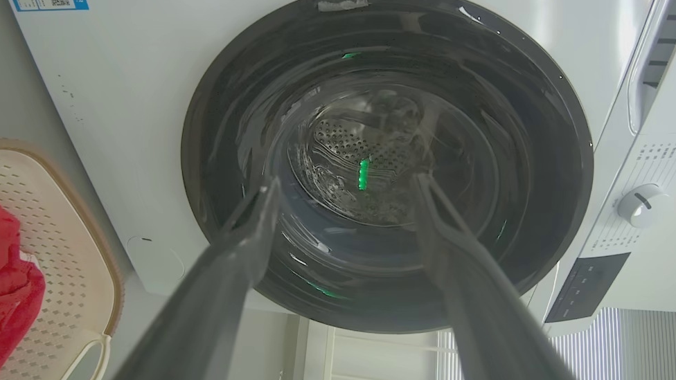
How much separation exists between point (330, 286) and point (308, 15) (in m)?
0.39

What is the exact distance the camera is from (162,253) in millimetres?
628

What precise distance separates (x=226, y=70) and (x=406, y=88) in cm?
20.6

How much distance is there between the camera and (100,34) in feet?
1.40

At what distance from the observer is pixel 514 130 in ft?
1.19

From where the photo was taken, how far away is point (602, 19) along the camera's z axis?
11.90 inches

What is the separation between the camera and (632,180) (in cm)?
40.2

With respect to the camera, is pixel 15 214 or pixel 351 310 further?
pixel 351 310

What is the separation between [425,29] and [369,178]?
23.4 centimetres

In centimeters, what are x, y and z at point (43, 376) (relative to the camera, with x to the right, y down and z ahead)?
(-36.4, 23.1, 43.2)

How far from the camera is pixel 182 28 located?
39.9 centimetres

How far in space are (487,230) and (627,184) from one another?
181 millimetres

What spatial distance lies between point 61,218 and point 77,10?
260 millimetres

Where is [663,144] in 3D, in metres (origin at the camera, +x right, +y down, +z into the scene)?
(0.382, -0.052, 0.369)

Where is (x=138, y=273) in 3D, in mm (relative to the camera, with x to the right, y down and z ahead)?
(-381, 159, 676)

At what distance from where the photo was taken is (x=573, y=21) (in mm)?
308

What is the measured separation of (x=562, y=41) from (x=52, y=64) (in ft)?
2.10

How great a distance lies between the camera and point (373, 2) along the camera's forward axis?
1.040 feet

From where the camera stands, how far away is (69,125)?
0.51 meters

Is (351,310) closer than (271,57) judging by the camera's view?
No

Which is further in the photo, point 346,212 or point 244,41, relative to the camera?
point 346,212
